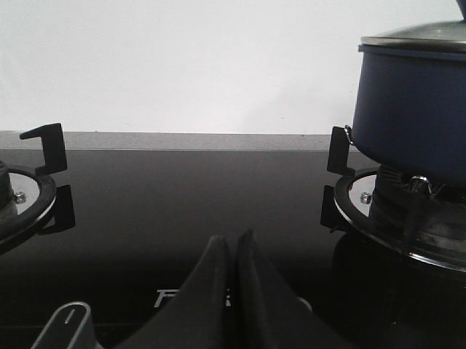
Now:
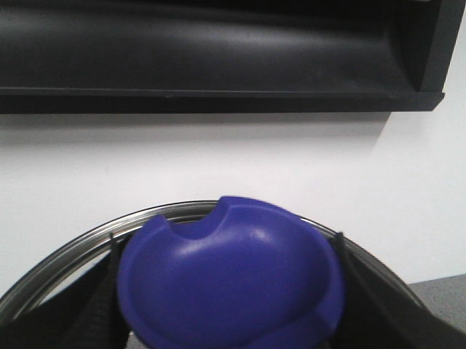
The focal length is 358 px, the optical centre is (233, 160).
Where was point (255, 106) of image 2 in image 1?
out of view
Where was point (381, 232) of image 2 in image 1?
out of view
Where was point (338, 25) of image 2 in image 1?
out of view
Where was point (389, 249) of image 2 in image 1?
out of view
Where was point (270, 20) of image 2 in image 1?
out of view
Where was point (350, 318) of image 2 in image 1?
on the gripper
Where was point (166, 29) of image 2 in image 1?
out of view
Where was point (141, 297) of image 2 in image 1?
out of view
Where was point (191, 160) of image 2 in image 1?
out of view
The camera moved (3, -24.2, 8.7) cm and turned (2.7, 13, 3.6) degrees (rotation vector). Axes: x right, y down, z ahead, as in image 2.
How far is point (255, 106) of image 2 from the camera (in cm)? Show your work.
Match in image 1: out of view, so can't triangulate
Depth ≈ 35.3 cm
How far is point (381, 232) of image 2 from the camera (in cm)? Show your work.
Match in image 1: out of view, so can't triangulate
Depth ≈ 54.1 cm
